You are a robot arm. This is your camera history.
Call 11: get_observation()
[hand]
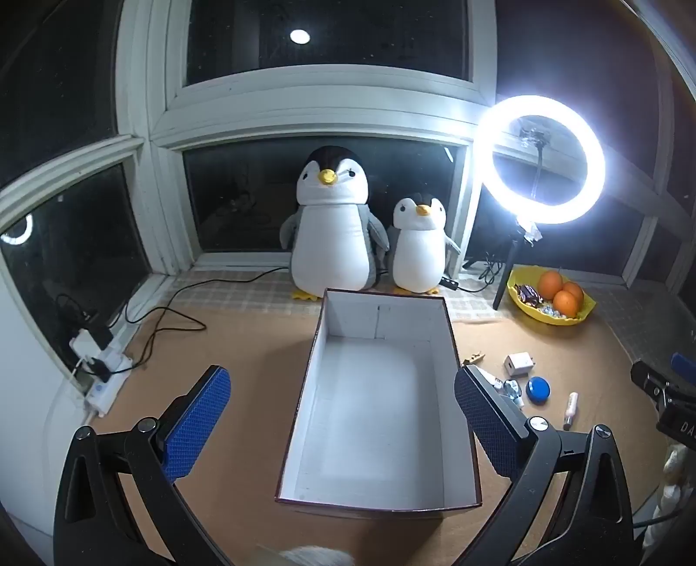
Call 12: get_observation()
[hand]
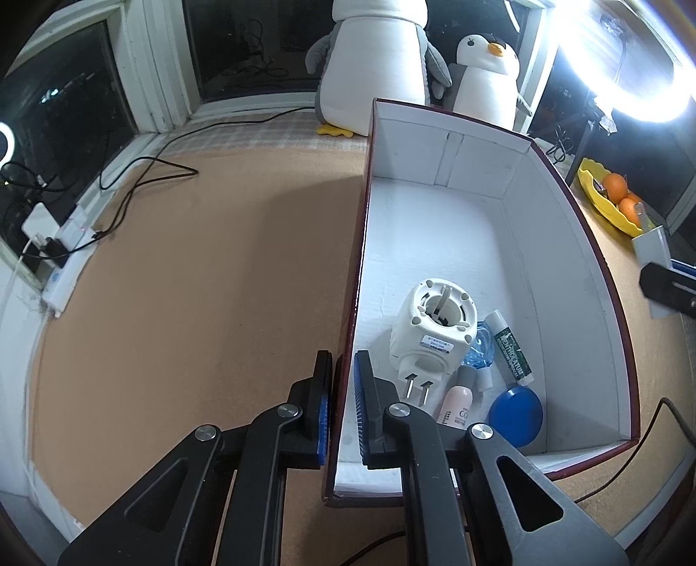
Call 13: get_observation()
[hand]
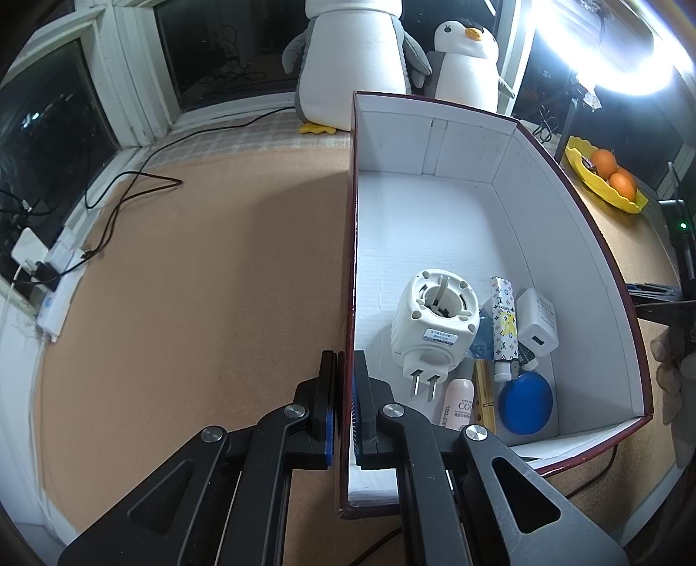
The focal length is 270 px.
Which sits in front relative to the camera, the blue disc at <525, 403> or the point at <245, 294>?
blue disc at <525, 403>
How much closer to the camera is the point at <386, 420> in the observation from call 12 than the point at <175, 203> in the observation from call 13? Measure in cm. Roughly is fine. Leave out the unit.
21
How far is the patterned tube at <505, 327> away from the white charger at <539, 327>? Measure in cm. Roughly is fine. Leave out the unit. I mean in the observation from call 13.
3
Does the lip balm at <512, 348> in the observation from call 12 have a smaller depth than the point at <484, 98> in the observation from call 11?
yes
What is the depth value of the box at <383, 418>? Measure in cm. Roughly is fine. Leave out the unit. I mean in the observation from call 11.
35
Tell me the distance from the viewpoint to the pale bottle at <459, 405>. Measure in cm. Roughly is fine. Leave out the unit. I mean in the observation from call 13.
16
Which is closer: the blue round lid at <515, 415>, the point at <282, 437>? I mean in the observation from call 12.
point at <282, 437>
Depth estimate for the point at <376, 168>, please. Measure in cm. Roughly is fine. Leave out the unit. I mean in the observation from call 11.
54
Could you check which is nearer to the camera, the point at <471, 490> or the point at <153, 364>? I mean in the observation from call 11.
point at <471, 490>
